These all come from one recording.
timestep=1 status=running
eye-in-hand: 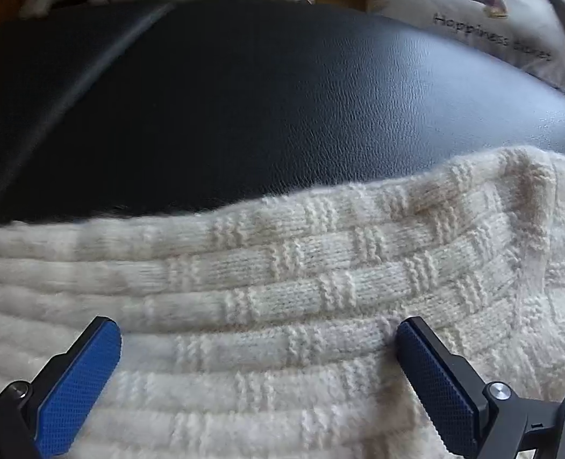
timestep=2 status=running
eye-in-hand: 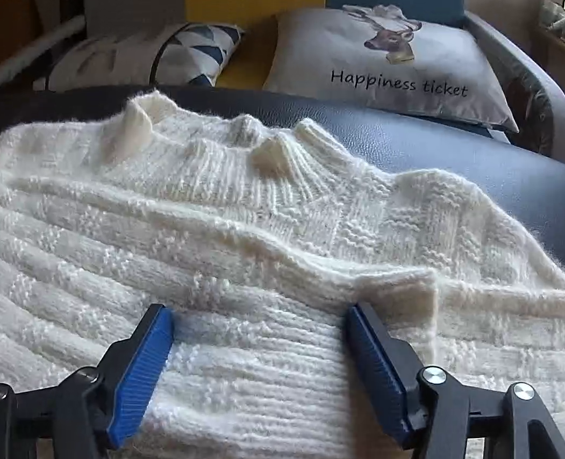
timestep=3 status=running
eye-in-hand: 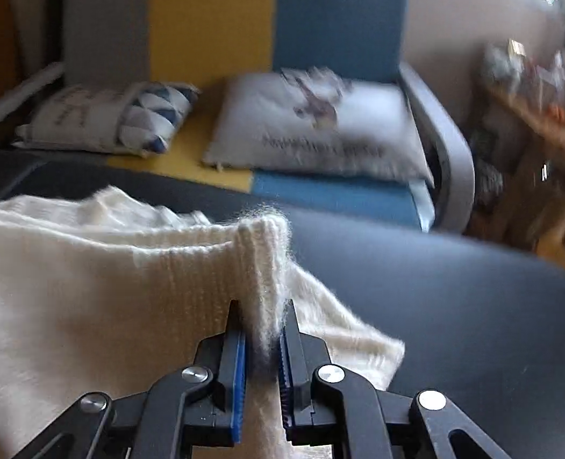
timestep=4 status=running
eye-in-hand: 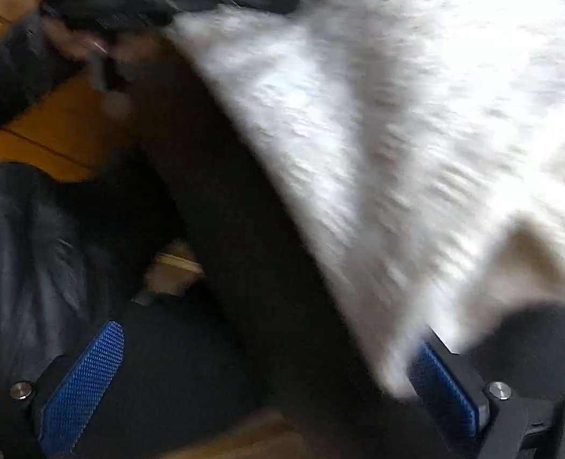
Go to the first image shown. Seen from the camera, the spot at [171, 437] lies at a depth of 9.1 centimeters.
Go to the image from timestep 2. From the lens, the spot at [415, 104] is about 56.3 centimeters away.
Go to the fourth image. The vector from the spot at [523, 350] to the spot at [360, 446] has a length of 9.3 centimeters.
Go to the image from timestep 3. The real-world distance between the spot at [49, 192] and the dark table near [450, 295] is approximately 51.7 centimeters.
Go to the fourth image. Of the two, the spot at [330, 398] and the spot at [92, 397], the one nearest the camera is the spot at [92, 397].
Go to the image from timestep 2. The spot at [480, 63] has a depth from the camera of 55.1 centimeters.
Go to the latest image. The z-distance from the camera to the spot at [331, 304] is 17.3 centimeters.
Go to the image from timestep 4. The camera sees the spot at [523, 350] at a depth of 11.3 centimeters.
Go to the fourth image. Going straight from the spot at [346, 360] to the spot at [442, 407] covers 8.5 centimeters.
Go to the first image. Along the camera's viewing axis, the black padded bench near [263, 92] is 17.7 centimeters out.
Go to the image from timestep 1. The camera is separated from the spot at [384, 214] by 12.3 centimeters.
